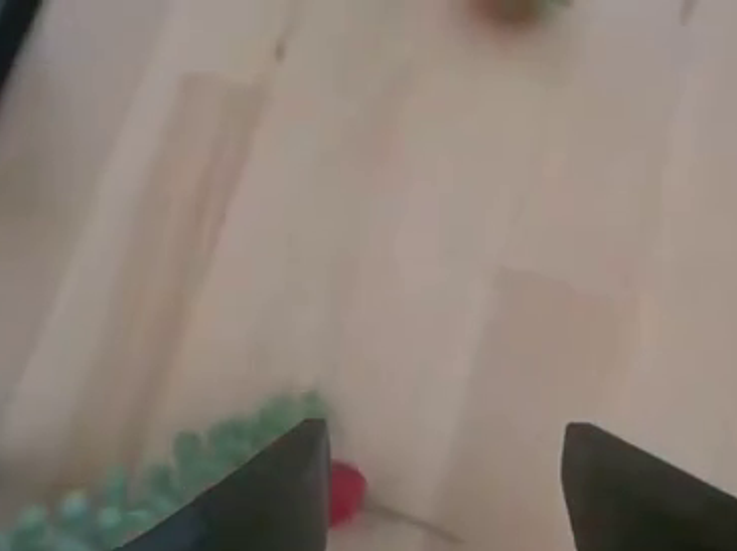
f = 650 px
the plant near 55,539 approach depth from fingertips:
6.0cm
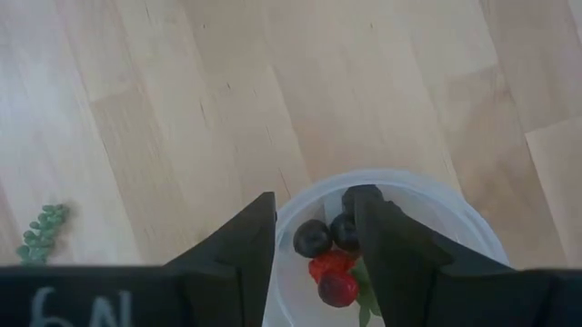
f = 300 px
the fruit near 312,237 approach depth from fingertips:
5.5cm
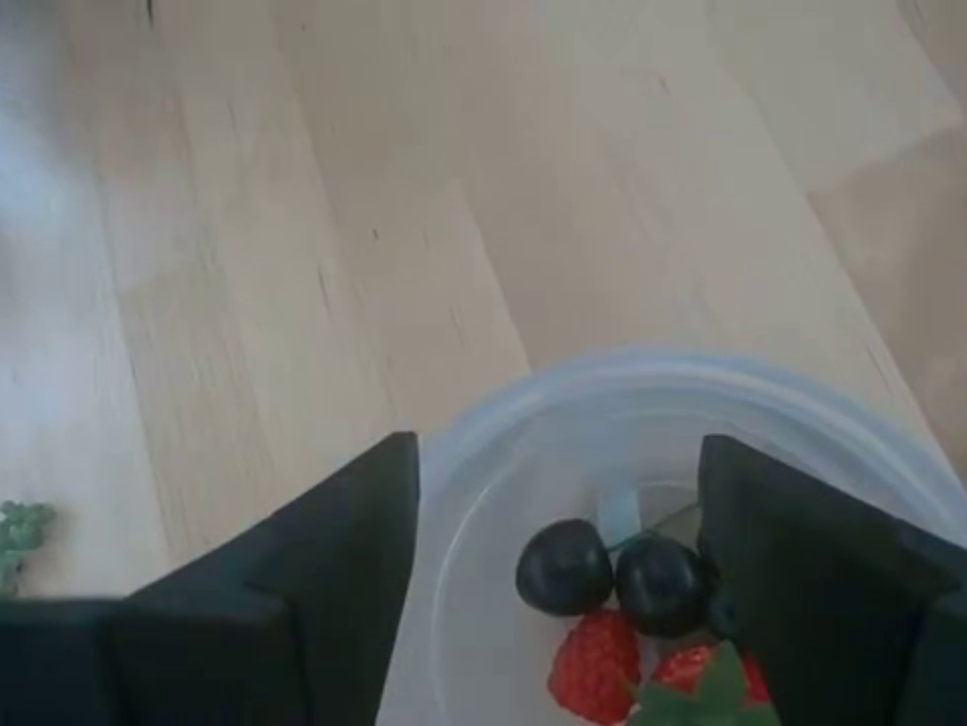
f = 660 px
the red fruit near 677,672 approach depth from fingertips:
2.1cm
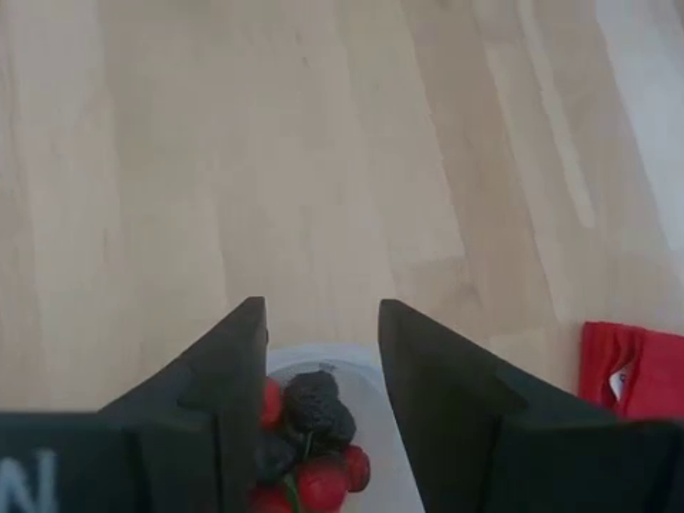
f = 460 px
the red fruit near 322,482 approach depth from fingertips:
5.1cm
